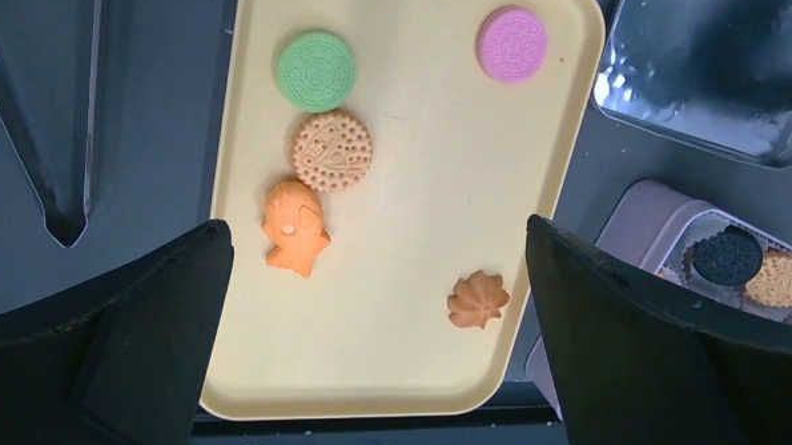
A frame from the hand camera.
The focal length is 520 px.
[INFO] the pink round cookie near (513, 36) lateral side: Right.
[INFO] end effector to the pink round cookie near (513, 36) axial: 0.179 metres.
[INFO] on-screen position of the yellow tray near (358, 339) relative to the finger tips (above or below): Below.
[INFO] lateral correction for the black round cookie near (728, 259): 0.263 metres right.
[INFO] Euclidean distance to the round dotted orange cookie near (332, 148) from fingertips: 0.153 metres.
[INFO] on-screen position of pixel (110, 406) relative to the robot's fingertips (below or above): Below.
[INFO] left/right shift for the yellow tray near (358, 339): 0.011 metres left.
